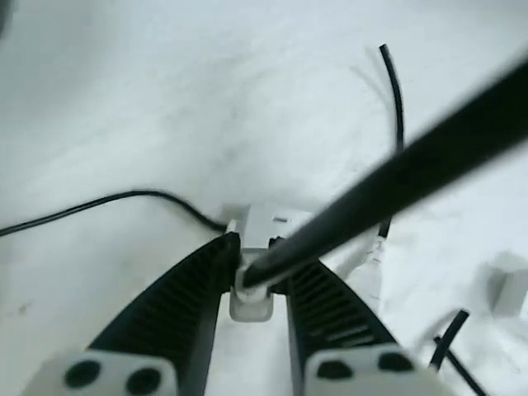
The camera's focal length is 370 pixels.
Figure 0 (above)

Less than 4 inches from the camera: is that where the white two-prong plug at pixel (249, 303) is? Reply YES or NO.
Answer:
NO
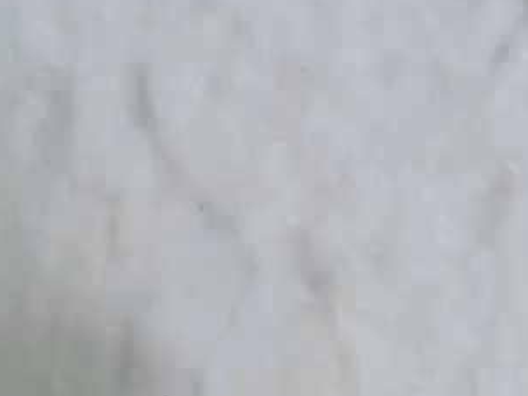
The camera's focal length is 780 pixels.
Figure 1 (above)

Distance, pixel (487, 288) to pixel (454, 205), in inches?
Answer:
0.7 inches
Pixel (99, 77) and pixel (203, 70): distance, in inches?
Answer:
0.9 inches
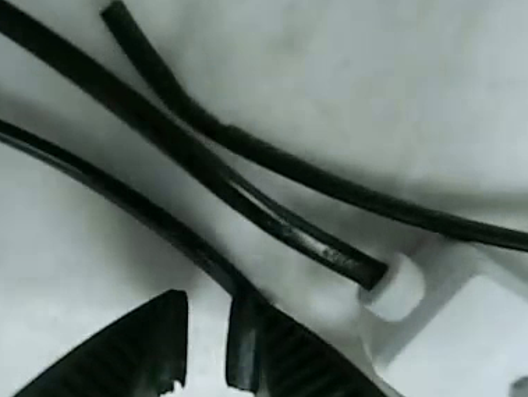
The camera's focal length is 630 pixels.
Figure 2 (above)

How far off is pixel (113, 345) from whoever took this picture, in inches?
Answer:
4.2 inches
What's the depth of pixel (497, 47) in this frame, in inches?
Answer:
4.2 inches
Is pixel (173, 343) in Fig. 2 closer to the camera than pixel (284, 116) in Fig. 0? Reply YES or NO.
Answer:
YES
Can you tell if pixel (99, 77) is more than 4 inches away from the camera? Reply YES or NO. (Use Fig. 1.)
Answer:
YES
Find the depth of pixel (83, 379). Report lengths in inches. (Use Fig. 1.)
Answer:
6.4 inches
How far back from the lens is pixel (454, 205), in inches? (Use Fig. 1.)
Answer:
6.4 inches
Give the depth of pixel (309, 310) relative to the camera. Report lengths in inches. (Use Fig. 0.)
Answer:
3.8 inches
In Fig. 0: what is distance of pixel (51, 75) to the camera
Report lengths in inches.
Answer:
8.9 inches
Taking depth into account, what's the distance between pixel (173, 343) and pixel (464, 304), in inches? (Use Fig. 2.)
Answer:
2.0 inches
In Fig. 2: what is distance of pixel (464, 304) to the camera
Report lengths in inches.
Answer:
4.1 inches
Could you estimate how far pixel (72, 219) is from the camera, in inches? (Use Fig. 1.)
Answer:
6.7 inches
